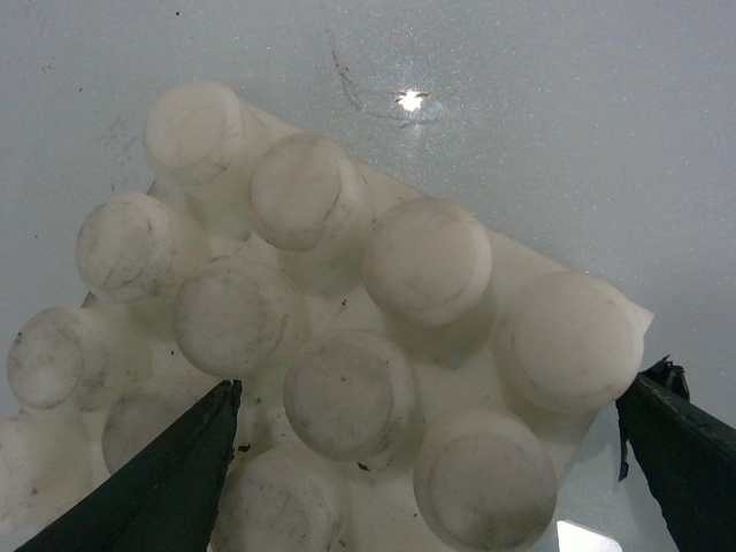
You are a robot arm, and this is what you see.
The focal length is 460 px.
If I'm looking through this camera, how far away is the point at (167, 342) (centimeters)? 11.8 cm
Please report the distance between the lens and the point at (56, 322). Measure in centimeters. 11.4 cm
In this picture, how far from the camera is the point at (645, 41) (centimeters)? 11.9 cm
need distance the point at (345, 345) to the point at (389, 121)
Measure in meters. 0.070 m
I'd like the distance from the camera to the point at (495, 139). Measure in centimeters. 12.4 cm
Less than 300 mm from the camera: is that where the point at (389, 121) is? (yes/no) Yes
